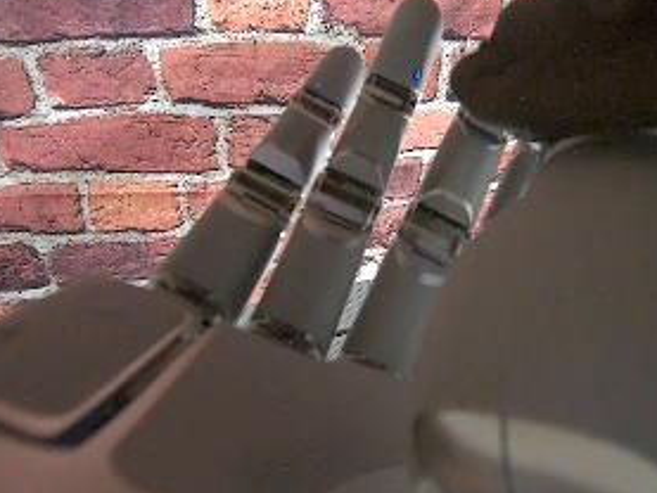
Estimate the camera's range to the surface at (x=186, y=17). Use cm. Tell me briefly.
From the lens, the surface at (x=186, y=17) is about 47.9 cm away.
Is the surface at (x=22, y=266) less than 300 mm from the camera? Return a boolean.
false
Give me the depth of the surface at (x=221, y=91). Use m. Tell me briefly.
Seen from the camera, the surface at (x=221, y=91) lies at a depth of 0.534 m.
